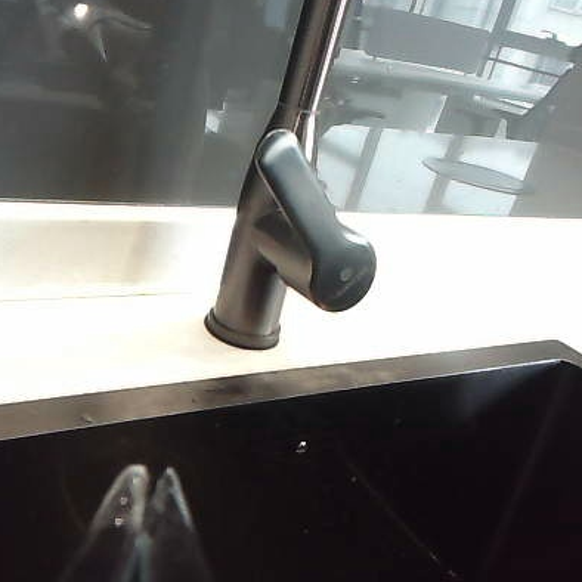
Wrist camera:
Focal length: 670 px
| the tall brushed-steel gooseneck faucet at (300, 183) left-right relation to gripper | right |
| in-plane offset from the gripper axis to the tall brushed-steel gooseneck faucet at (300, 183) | 4.4 cm to the right, 4.6 cm down |
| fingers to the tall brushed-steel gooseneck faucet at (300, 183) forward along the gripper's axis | 20.3 cm |
